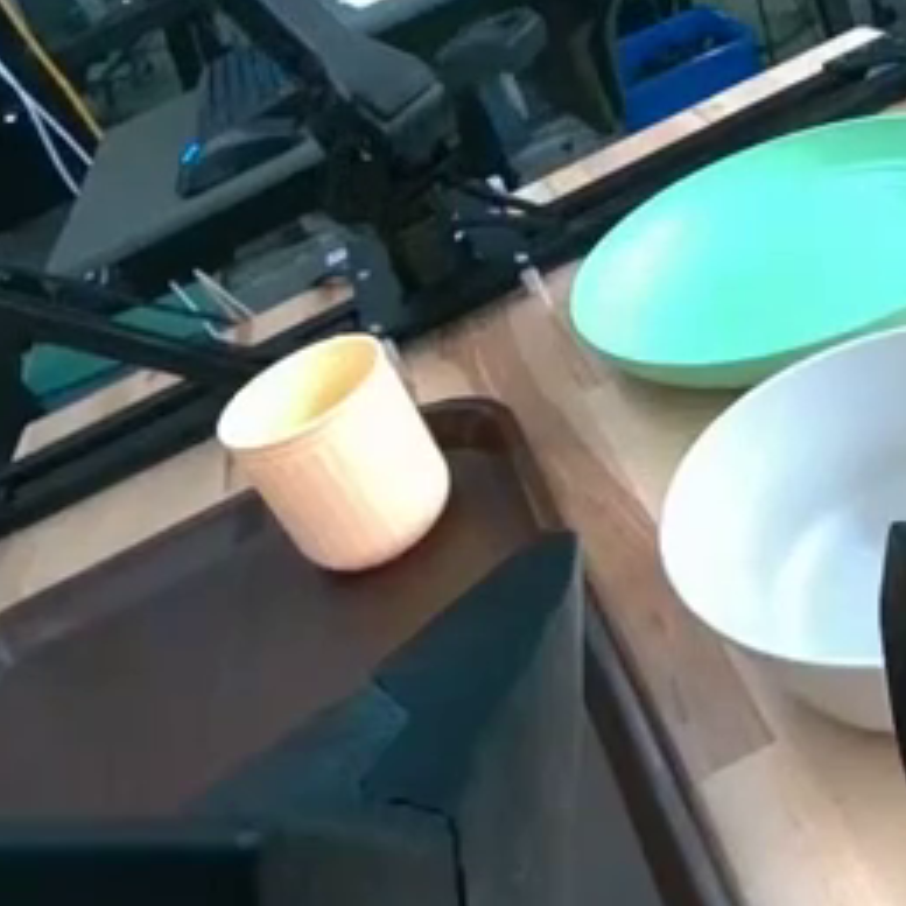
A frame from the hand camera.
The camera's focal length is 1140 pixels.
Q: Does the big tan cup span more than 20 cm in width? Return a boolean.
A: False
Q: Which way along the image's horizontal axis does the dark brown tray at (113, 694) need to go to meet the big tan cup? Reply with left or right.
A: Right.
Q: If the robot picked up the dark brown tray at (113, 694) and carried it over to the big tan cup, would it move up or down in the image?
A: Up.
